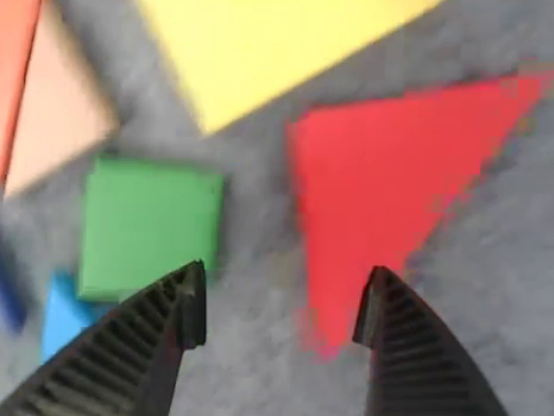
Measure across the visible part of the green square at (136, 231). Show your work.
Physical size ≈ 3.6 cm
Endpoints: (82, 226), (218, 239)
Size in pixels = sqrt((218 - 82)^2 + (239 - 226)^2) = 137 px
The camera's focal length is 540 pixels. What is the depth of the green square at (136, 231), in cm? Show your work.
Distance = focal length * physical size / size in pixels = 540 * 3.6 / 137 = 14.2 cm
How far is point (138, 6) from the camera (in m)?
0.14
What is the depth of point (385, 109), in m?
0.14
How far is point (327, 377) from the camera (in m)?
0.16
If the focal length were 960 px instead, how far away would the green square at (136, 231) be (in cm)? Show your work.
Distance = focal length * physical size / size in pixels = 960 * 3.6 / 137 = 25.2 cm
